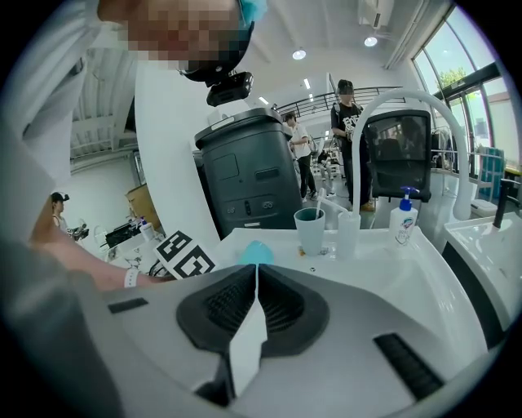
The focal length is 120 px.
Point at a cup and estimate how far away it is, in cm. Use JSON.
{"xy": [309, 230], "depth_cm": 29.3}
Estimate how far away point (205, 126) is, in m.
1.669
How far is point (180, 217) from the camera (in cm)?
57.1
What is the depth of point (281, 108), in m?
4.670
